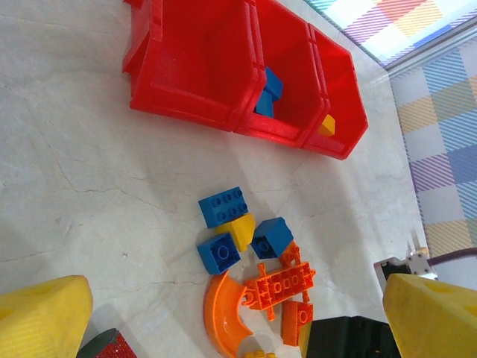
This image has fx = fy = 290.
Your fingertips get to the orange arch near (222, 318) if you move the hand 1.2 cm to the left, 17.4 cm down and 12.9 cm forward.
